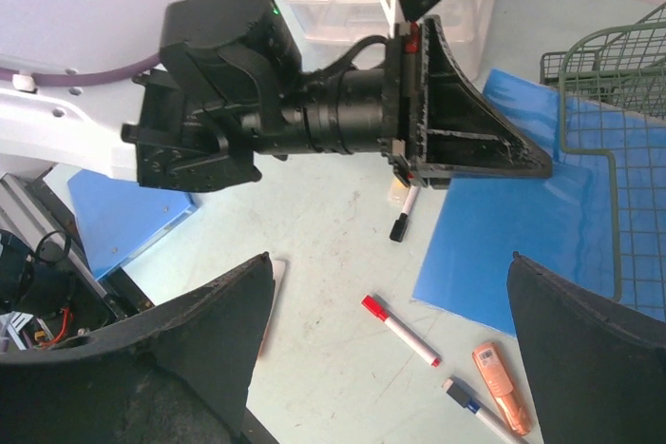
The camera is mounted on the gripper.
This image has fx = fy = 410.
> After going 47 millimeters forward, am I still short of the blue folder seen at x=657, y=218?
yes
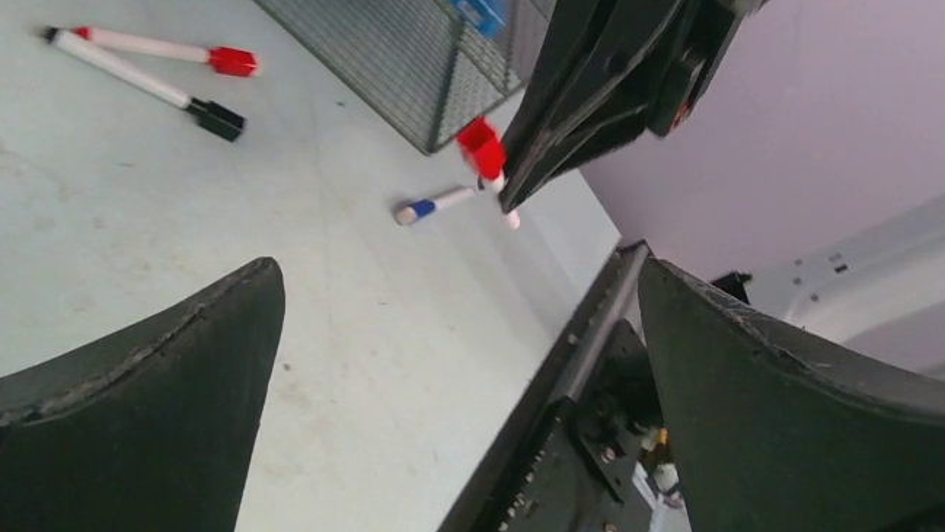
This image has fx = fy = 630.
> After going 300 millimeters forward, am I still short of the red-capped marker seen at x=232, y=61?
no
